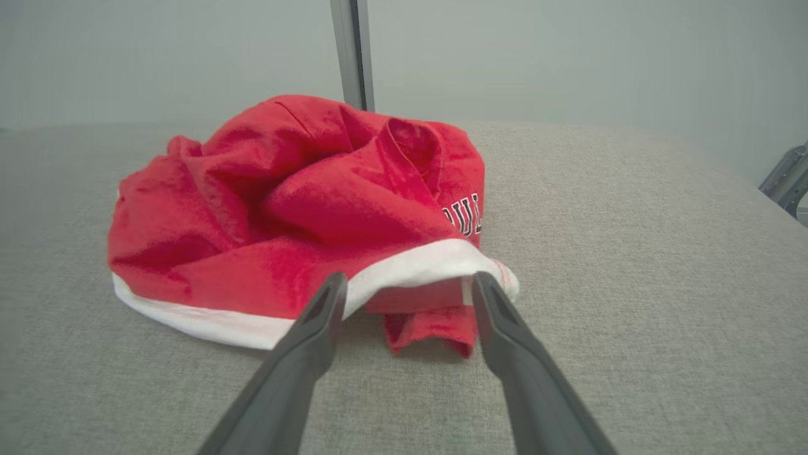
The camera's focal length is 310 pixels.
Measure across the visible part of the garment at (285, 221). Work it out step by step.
True span ~ 21.3 cm
Edges: (113, 215), (481, 229)
Apparent span = sqrt((481 - 113)**2 + (229 - 215)**2) = 368 px
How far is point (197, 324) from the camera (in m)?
0.158
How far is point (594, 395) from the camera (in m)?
0.143
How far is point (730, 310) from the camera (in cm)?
17.4
